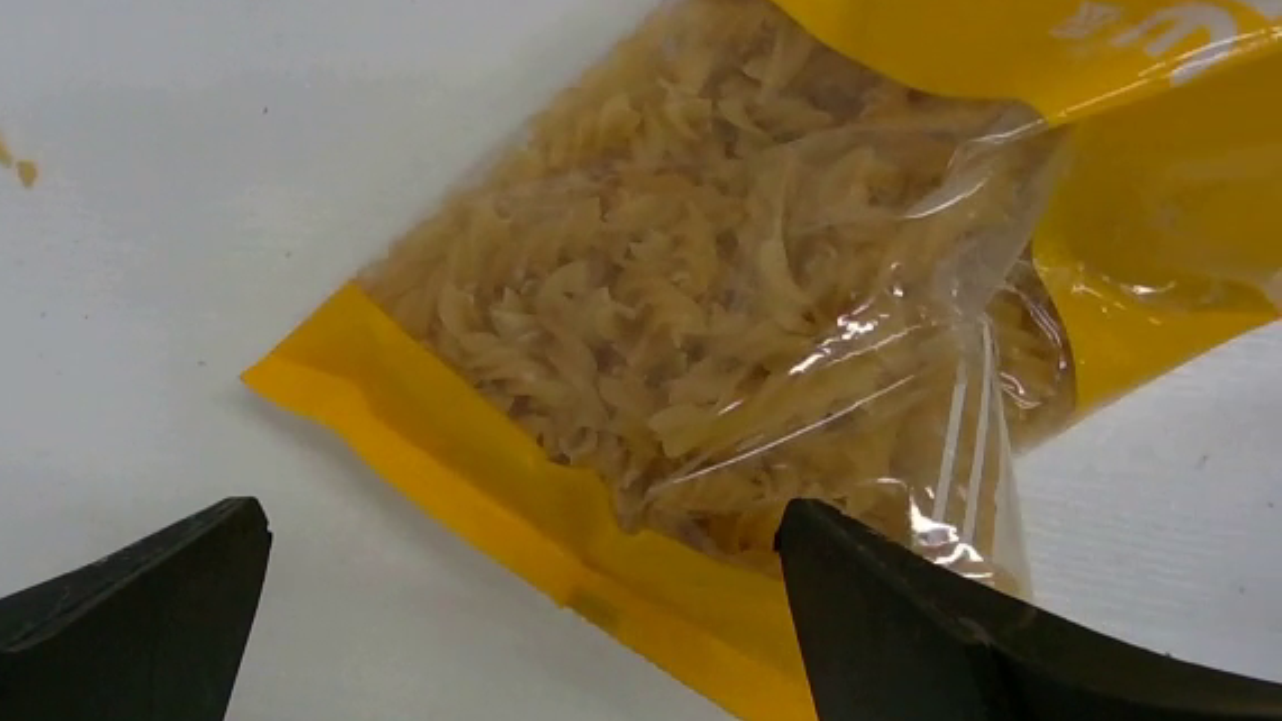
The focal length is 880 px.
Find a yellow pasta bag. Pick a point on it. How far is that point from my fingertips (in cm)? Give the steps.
Where the fingertips would meet: at (534, 519), depth ≈ 14.9 cm
Yellow pasta bag: at (926, 180), depth ≈ 15.8 cm
Ahead = object depth − fingertip depth = 15.8 − 14.9 = 0.9 cm
Right of the fingertips ≈ 7.0 cm
Down from the fingertips ≈ -6.0 cm
Distance = √(ahead² + right² + down²) = √(0.9² + 7.0² + (-6.0)²) = 9.3 cm
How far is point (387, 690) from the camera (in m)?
0.229
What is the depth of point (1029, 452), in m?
0.220
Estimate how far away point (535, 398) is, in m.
0.178
